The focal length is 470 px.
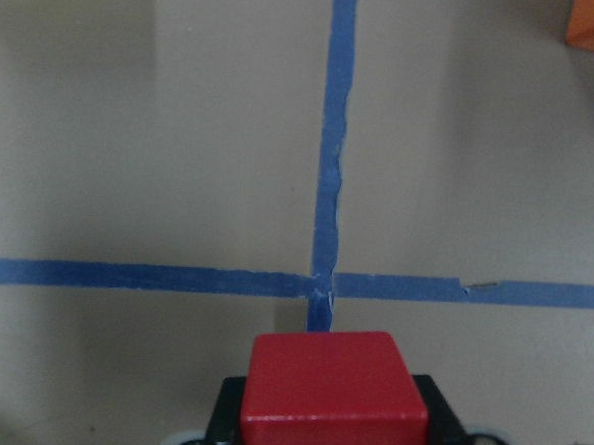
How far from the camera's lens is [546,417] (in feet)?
0.652

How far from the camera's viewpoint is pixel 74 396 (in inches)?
7.30

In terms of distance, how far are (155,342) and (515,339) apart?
0.145 meters

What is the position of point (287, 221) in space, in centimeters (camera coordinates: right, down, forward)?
(-0.4, 0.0, 18.2)

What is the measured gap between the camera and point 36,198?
0.175 m

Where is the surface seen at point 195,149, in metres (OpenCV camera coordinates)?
(-0.038, -0.027, 0.176)

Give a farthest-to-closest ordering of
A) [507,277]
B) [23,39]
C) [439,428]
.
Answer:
[507,277]
[23,39]
[439,428]

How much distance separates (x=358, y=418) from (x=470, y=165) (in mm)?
108

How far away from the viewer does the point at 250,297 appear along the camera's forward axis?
0.605 feet

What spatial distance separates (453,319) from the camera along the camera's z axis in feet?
0.626

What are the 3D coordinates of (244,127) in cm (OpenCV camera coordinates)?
(-2.0, -3.5, 17.6)

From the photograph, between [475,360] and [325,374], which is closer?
[325,374]

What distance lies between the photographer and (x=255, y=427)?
0.394ft

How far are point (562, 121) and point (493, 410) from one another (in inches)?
4.56

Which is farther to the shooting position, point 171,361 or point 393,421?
point 171,361

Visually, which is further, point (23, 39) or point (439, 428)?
point (23, 39)

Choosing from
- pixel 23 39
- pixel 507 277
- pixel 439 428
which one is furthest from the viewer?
pixel 507 277

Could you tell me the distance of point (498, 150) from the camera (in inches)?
7.20

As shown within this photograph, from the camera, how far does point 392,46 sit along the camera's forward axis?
0.576 ft

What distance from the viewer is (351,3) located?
17.3cm

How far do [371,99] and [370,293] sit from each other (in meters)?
0.074
